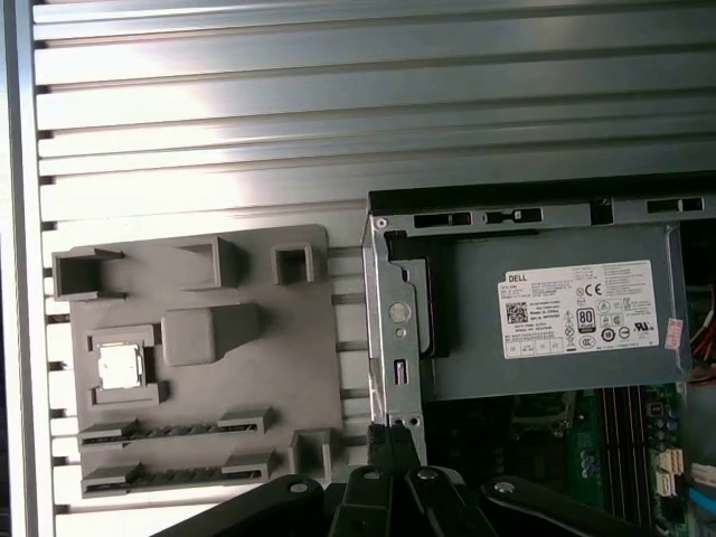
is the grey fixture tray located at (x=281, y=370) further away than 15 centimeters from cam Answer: Yes
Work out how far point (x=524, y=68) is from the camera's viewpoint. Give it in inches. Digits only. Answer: 15.1
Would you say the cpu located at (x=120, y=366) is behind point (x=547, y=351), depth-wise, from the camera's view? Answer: Yes
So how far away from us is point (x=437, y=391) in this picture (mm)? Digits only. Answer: 215
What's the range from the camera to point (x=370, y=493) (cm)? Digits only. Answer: 10.1
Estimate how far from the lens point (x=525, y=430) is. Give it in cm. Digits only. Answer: 34.9
